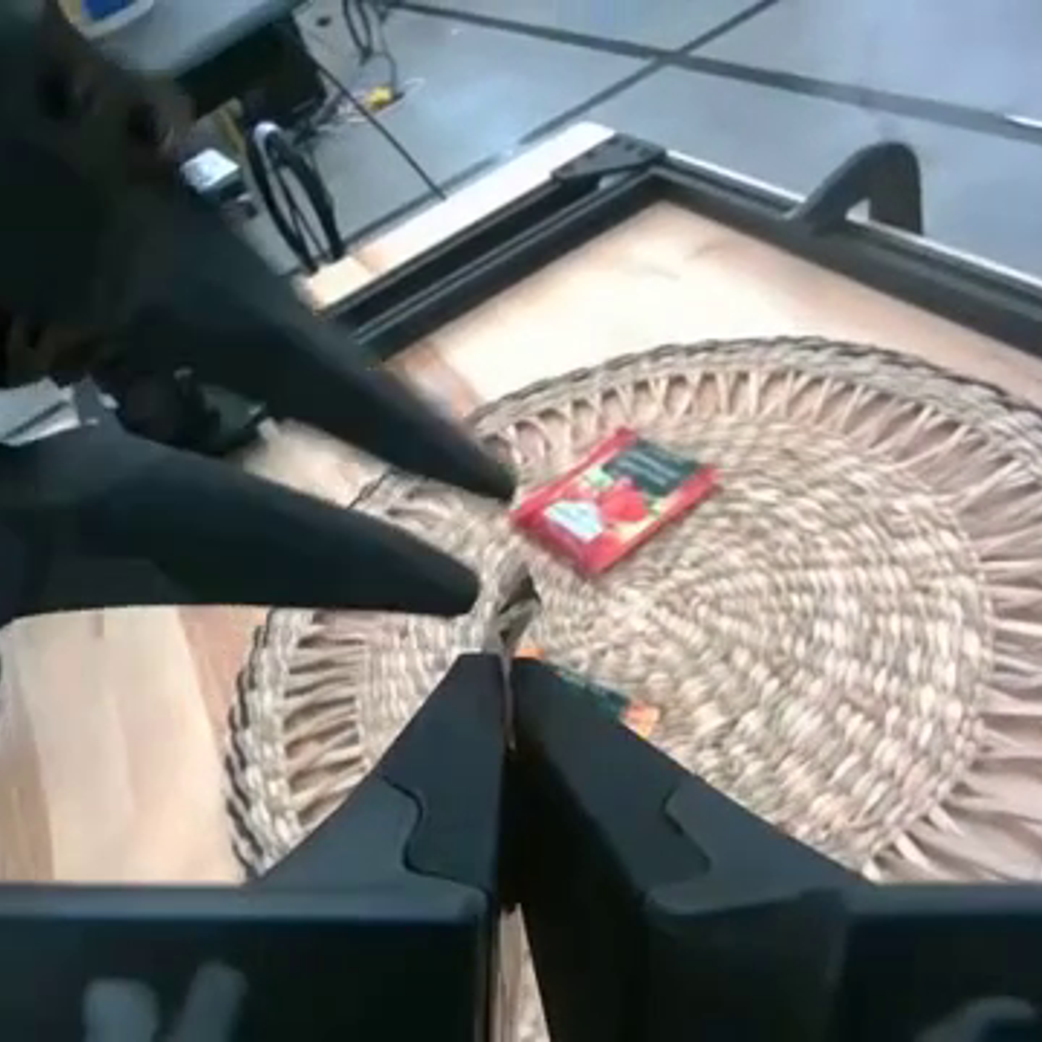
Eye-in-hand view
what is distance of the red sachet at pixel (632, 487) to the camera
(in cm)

43 cm.

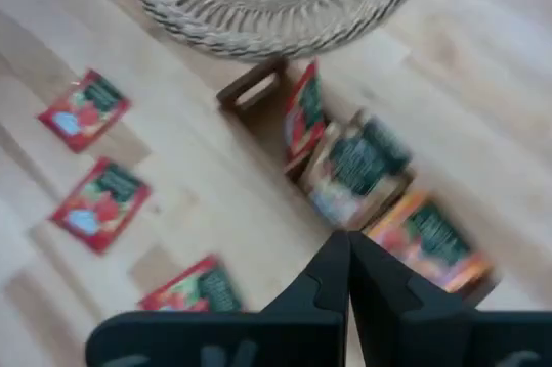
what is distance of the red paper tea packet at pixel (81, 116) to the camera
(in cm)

33 cm.

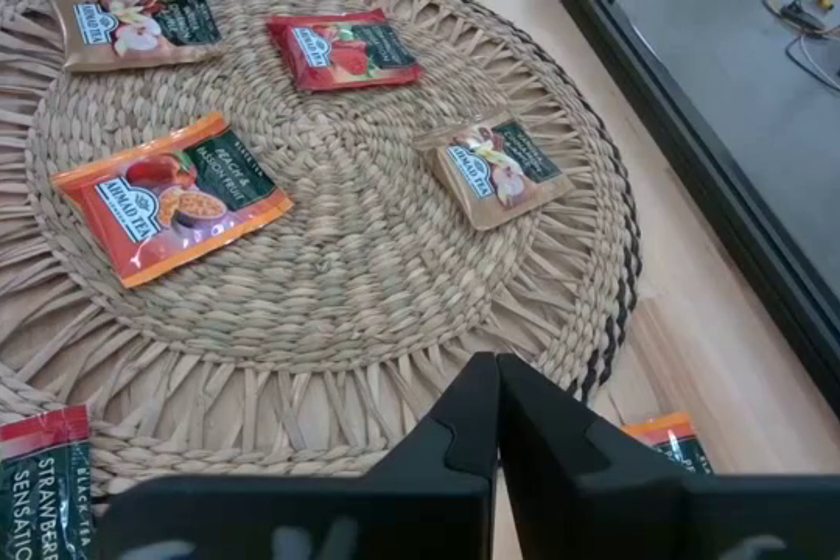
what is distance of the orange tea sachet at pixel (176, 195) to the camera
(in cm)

22 cm.

